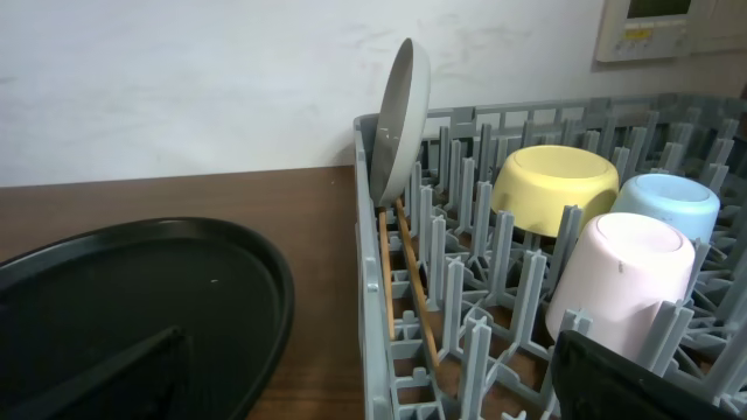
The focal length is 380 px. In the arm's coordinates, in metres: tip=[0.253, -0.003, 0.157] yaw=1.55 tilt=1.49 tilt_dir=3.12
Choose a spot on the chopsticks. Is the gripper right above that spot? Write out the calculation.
Chopsticks: pixel (416, 281)
Spot straight below the gripper: below the image
Offset right in the image ≈ 0.030 m
Offset up in the image ≈ 0.193 m
Image right, in the arm's axes = (cos(yaw), sin(yaw)) = (cos(1.55), sin(1.55)) = (0.021, 1.000)
Image up, in the arm's axes = (-sin(yaw), cos(yaw)) = (-1.000, 0.021)
Move = offset right × image right + offset up × image up = 0.030 × (0.021, 1.000) + 0.193 × (-1.000, 0.021) = (-0.192, 0.034) m
Target = tip + move = (0.253, -0.003) + (-0.192, 0.034) = (0.061, 0.031) m
Distance to move = √((-0.192)² + 0.034²) = 0.195 m
Lined up (within 0.02 m)? 0.195 ≥ 0.02, so no
